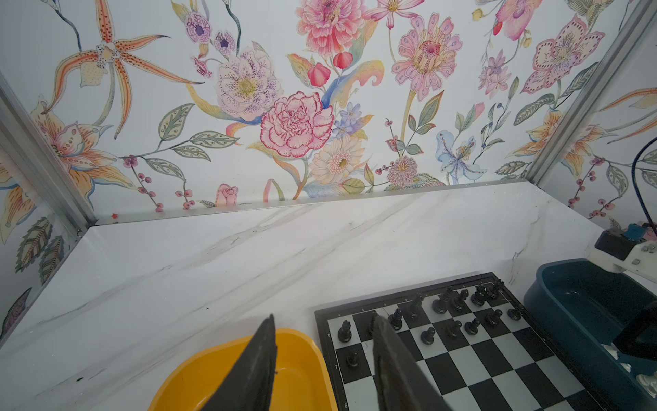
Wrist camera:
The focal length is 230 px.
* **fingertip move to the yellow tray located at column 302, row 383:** left by 3 cm, down by 22 cm and forward by 9 cm
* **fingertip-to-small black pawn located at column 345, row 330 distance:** 22 cm
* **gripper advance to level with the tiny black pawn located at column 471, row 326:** 15 cm
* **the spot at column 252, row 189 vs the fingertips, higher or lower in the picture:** higher
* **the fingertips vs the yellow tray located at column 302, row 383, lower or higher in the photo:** higher
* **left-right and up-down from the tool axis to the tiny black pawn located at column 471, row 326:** right by 20 cm and down by 20 cm
